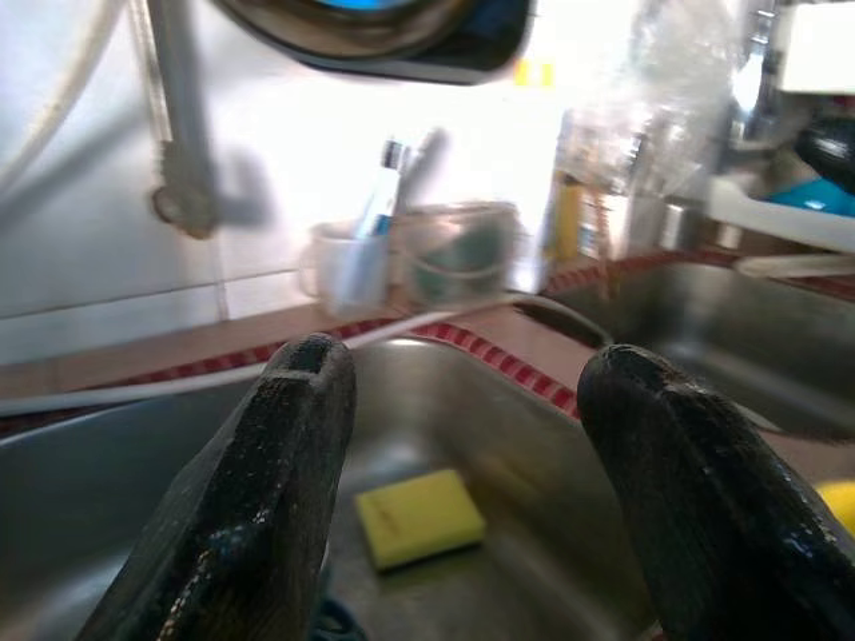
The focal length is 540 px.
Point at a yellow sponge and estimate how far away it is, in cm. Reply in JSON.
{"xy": [420, 517], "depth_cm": 45.8}
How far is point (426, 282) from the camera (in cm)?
49.0
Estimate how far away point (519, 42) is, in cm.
52.0
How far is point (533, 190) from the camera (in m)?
0.534
